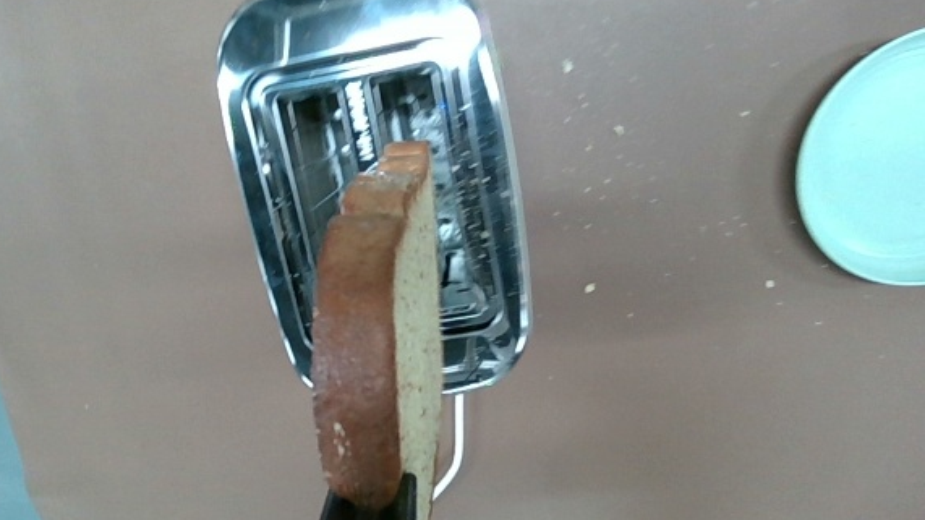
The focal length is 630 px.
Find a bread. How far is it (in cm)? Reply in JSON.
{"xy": [376, 316], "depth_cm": 13.1}
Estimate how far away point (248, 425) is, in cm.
59.9
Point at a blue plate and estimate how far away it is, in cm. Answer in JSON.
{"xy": [862, 154], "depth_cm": 48.3}
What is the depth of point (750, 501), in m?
0.583
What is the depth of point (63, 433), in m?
0.617
